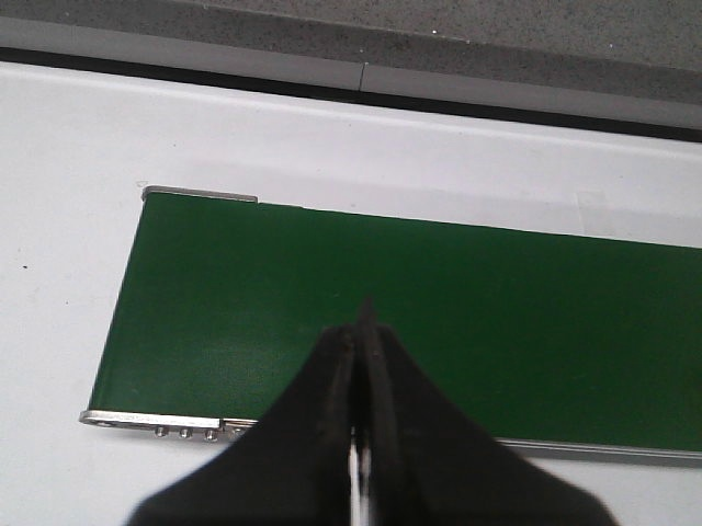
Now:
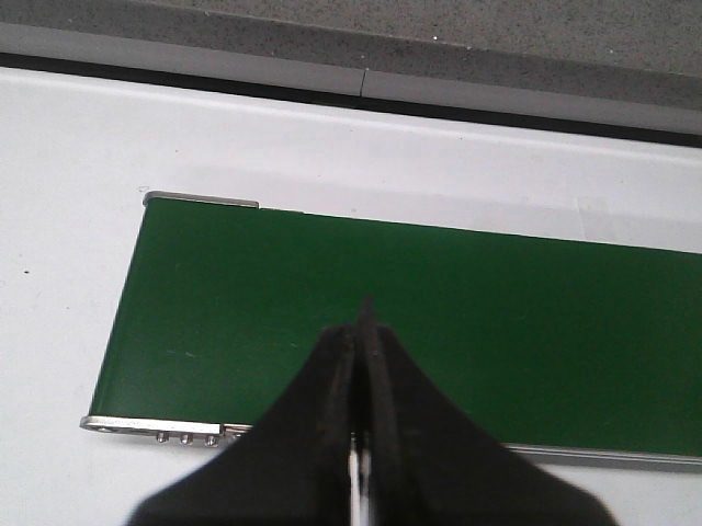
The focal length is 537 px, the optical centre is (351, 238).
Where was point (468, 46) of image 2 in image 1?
[468, 40]
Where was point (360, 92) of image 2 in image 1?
[359, 86]
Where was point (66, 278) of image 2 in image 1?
[65, 273]
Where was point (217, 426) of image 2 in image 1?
[217, 421]
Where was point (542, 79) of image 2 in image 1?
[542, 73]
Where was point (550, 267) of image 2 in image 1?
[549, 262]
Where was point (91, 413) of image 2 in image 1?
[90, 408]
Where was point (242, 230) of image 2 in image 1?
[242, 225]
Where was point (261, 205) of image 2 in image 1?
[260, 200]
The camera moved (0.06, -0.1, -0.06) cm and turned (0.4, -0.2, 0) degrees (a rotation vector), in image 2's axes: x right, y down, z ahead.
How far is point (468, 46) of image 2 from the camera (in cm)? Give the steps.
Same point in image 1: (468, 40)
Lens distortion: small
Corrected for the turn = (468, 40) rotated by (-0.4, 0.2, 0) degrees = (470, 44)
Parallax in x = 470 - 468 = 2 px, too small to triangulate
Depth: about 45.2 cm
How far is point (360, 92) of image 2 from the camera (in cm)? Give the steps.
Same point in image 1: (359, 86)
Lens distortion: small
Corrected for the turn = (359, 86) rotated by (-0.4, 0.2, 0) degrees = (361, 90)
Parallax in y = 90 - 92 = -2 px, too small to triangulate
Depth: about 52.7 cm
